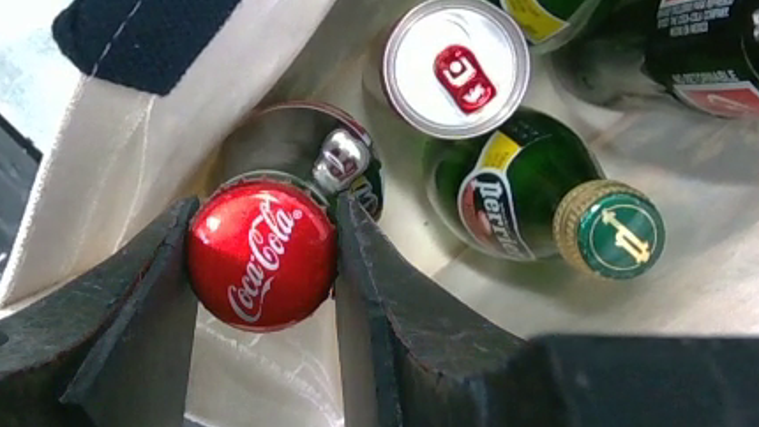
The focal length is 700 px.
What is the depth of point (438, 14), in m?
0.246
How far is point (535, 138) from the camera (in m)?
0.260
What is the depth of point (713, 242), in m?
0.227
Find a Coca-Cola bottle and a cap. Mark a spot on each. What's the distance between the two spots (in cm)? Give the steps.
Coca-Cola bottle: at (733, 32), depth ≈ 20.5 cm
Cap: at (608, 230), depth ≈ 19.3 cm
Offset in the image plane ≈ 7.2 cm
Depth offset = 20.5 - 19.3 = 1.2 cm
Total distance = √(offset in the image plane² + depth offset²) = √(7.2² + 1.2²) = 7.3 cm
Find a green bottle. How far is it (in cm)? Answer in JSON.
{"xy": [521, 191], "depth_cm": 24.4}
